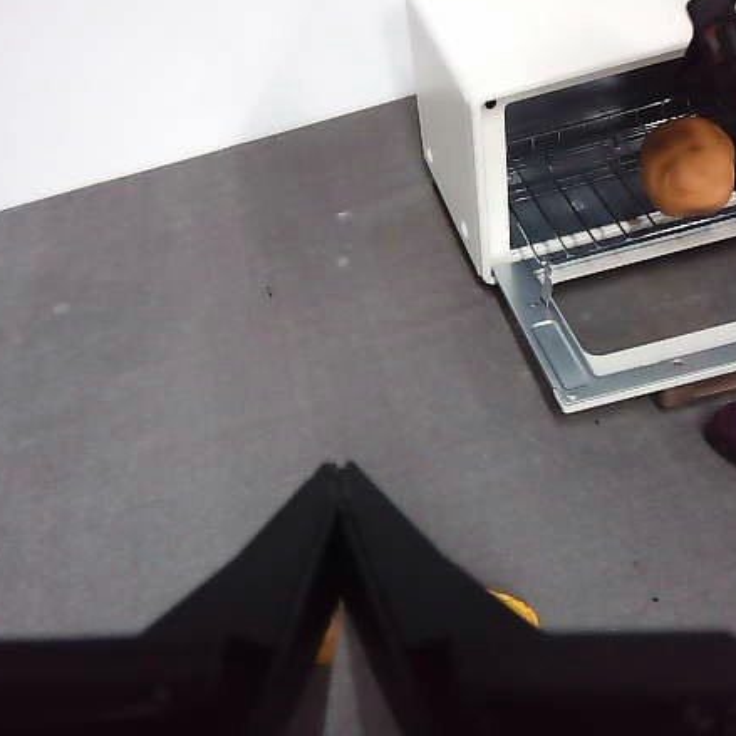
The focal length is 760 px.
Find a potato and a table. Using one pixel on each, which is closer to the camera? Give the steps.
Potato: at (689, 163), depth ≈ 56.1 cm
Table: at (176, 368), depth ≈ 67.3 cm
Compare the depths: 56.1 < 67.3
Closer to the camera: potato
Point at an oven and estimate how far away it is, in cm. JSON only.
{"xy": [460, 118], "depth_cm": 56.7}
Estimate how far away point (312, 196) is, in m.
0.808
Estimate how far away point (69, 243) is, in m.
0.836
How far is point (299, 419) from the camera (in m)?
0.608
